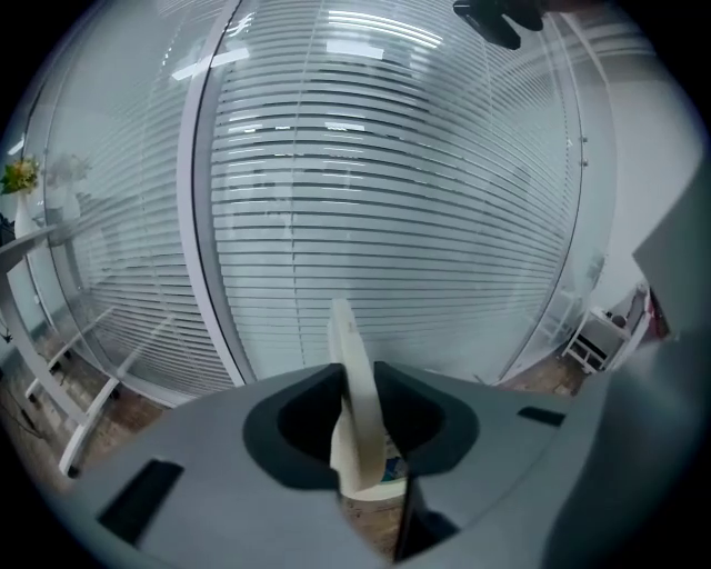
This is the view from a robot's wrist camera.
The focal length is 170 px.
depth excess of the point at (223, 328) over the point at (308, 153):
2.8 inches
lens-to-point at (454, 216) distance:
10.2 inches
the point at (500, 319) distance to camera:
16.1 inches
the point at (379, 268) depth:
11.1 inches
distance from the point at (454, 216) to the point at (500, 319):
14.9 inches
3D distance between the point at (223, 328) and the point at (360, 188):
13.4 inches
